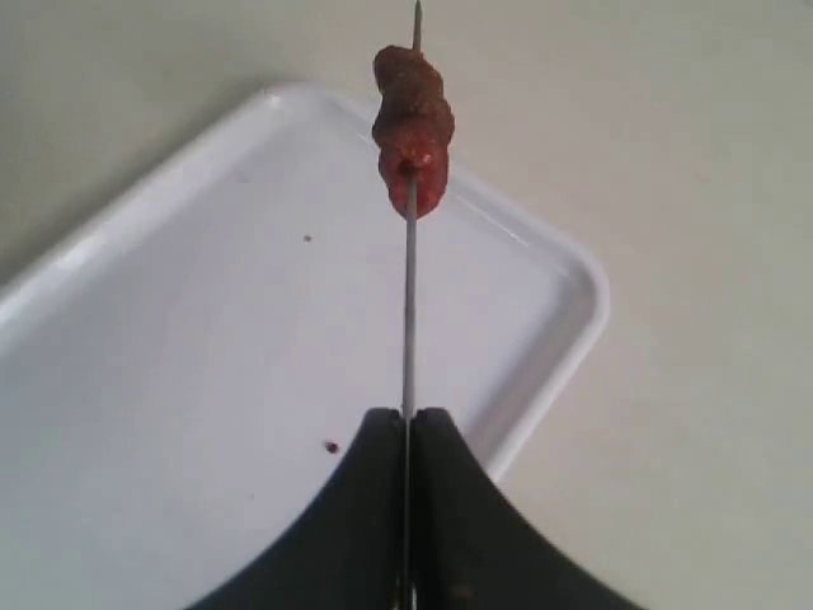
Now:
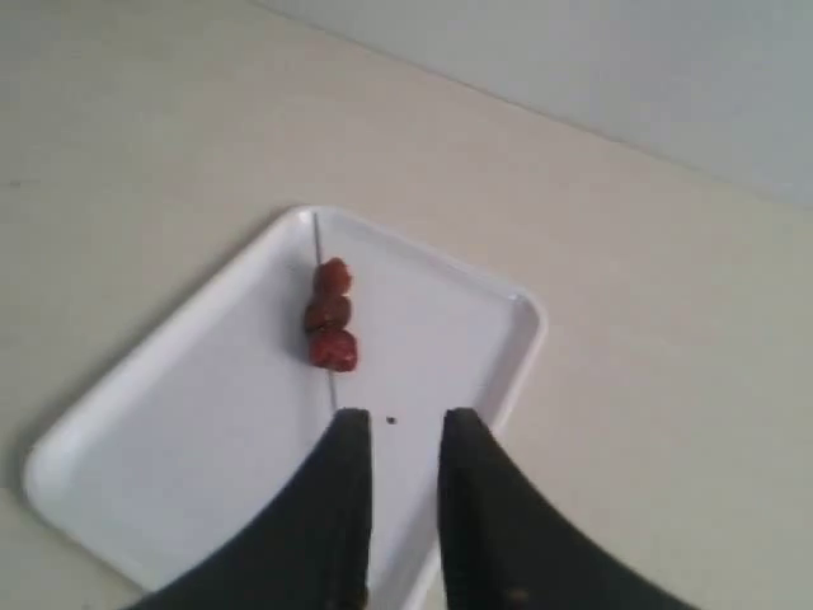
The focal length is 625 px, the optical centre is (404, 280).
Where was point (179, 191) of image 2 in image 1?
[112, 41]
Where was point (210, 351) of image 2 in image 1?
[105, 311]
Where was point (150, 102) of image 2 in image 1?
out of view
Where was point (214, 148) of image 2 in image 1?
out of view
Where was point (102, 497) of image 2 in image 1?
out of view
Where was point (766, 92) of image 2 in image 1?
out of view
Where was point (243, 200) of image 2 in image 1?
[199, 61]
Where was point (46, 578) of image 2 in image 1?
out of view
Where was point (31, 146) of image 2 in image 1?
out of view
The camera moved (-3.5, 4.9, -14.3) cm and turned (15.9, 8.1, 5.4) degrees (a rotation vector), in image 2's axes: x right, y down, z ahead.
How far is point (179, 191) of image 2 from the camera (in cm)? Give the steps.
In image 1: (112, 41)
Lens distortion: small
Corrected for the turn = (112, 41) rotated by (-15.9, -8.1, -5.4) degrees = (4, 246)
Disparity in x = 4 - 179 = -175 px
Pixels from centre = 4 - 404 = -400 px
Depth = (focal length * move right - pixels from centre * move ahead) / disparity = (625 * (-3.5) - (-400) * (-14.3)) / (-175) = (-2187.5 - 5720) / (-175) = -7907.5 / (-175) = 45.2 cm
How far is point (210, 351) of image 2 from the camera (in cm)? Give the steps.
In image 1: (105, 311)
Lens distortion: small
Corrected for the turn = (105, 311) rotated by (-15.9, -8.1, -5.4) degrees = (-23, 541)
Disparity in x = -23 - 210 = -233 px
Pixels from centre = -23 - 404 = -427 px
Depth = (focal length * move right - pixels from centre * move ahead) / disparity = (625 * (-3.5) - (-427) * (-14.3)) / (-233) = (-2187.5 - 6106.1) / (-233) = -8293.6 / (-233) = 35.6 cm
